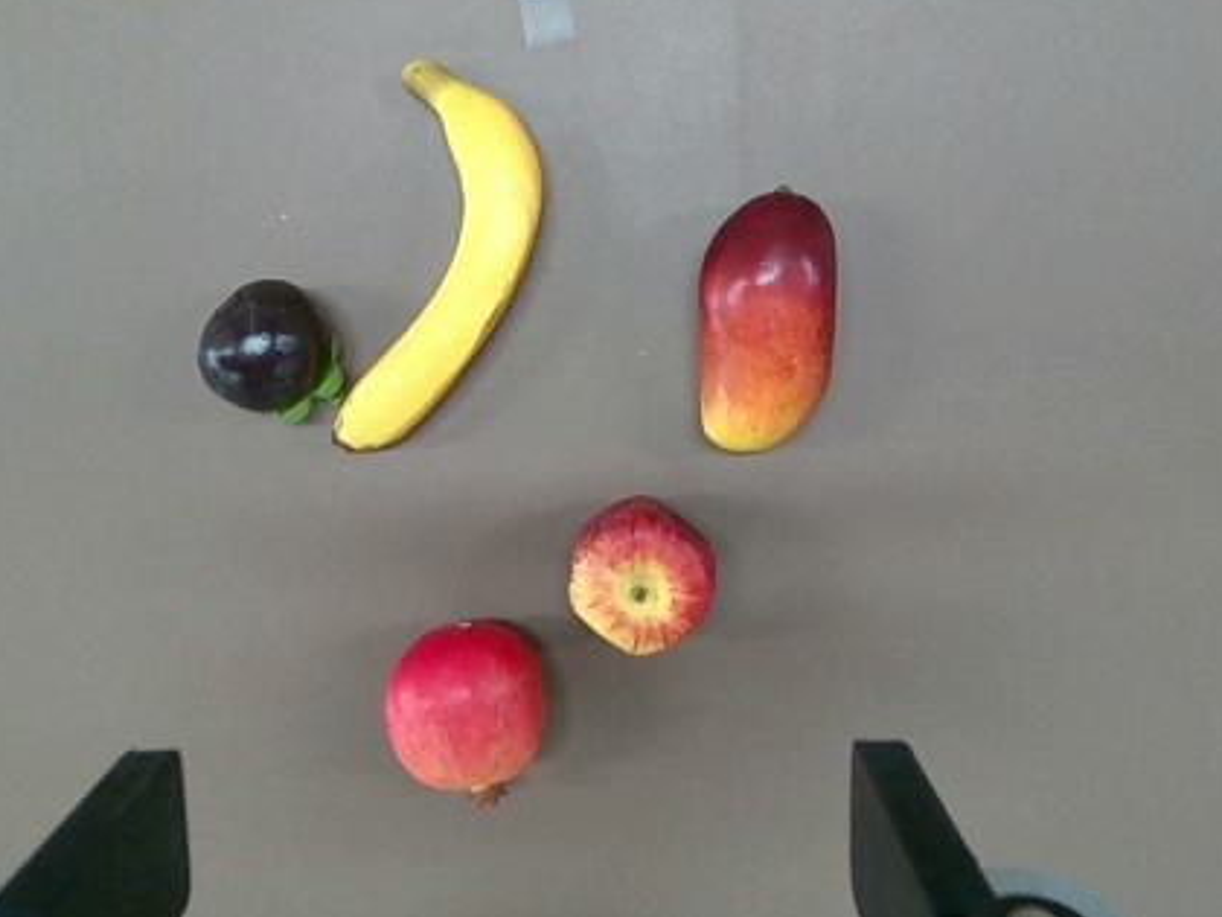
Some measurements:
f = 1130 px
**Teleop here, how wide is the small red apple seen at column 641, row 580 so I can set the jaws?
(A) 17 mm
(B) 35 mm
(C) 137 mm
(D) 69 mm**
D

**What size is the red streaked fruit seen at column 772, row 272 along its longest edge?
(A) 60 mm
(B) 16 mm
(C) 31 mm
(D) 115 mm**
D

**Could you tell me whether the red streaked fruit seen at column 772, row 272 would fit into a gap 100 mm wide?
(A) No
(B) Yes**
B

